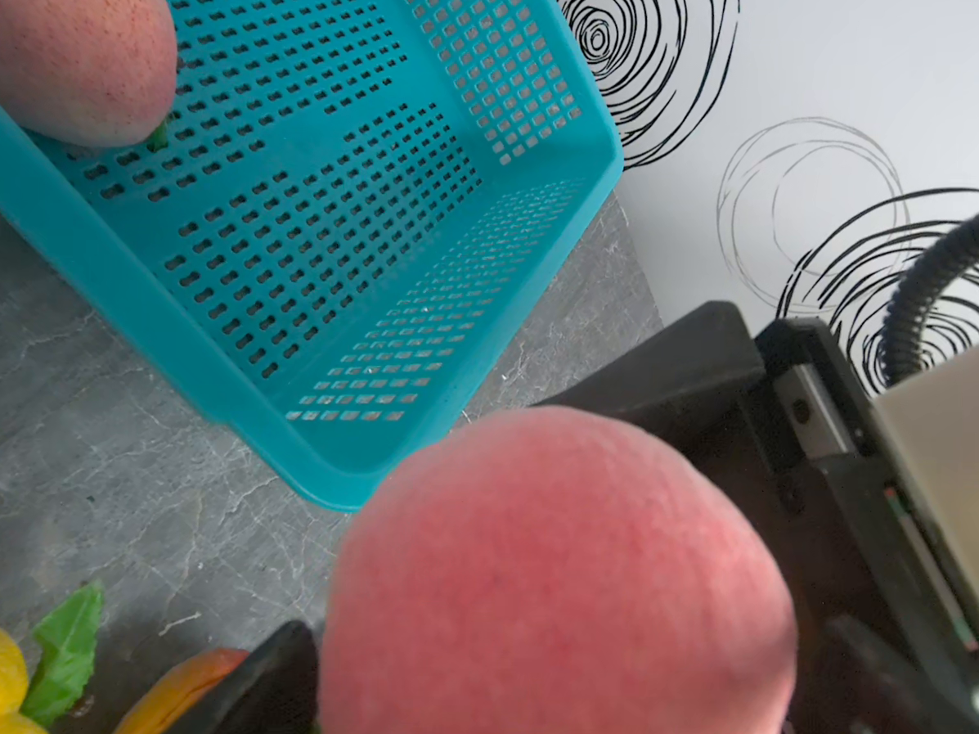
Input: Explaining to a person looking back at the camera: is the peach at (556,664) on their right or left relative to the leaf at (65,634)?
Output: left
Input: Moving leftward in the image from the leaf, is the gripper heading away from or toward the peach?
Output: away from
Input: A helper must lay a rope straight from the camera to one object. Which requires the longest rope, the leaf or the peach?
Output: the leaf
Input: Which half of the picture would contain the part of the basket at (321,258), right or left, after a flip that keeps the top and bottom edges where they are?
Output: right
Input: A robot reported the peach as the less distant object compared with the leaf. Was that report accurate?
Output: yes
